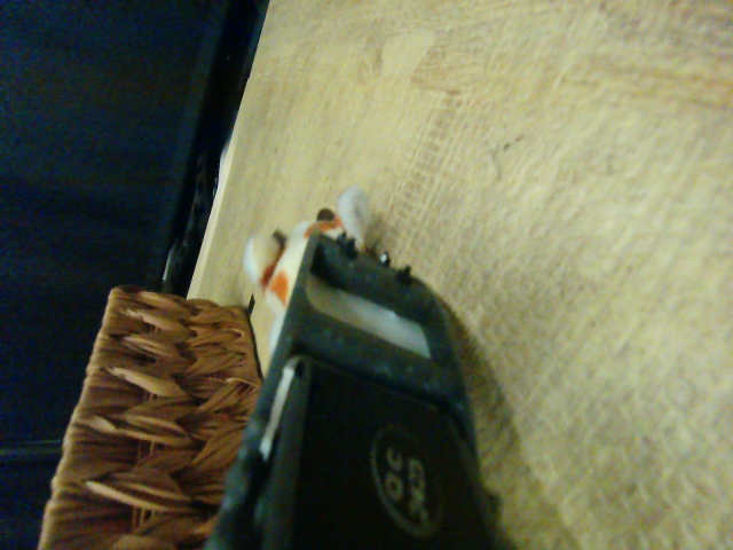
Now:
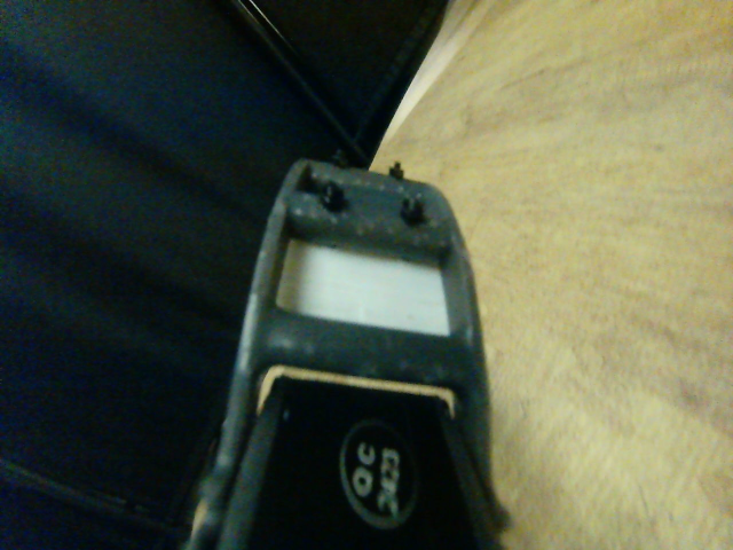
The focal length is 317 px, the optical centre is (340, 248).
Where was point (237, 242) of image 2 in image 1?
[119, 92]
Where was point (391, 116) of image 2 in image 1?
out of view
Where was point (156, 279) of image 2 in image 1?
[21, 155]
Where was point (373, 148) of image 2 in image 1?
out of view
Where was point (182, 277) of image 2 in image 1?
[57, 149]
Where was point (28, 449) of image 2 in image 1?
out of view
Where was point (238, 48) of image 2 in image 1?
out of view
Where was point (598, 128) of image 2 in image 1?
out of view
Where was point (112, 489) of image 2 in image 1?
[66, 391]
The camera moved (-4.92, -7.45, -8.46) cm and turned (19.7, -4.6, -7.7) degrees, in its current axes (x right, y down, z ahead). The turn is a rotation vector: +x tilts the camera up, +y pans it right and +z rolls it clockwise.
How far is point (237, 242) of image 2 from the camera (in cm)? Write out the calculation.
Same point in image 1: (119, 92)
Lens distortion: small
With the camera's turn undone = (119, 92) rotated by (-19.7, 4.6, 7.7) degrees = (188, 194)
Parallax in x = 188 - 237 = -49 px
Pixels from centre = 188 - 340 = -152 px
Depth = (focal length · move right - pixels from centre · move ahead) / parallax = (317 · (-4.92) - (-152) · (-8.46)) / (-49) = (-1559.64 - 1285.92) / (-49) = -2845.56 / (-49) = 58.1 cm
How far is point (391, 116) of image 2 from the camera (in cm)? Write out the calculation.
Same point in image 1: out of view, so can't triangulate
Estimated depth ≈ 62.8 cm
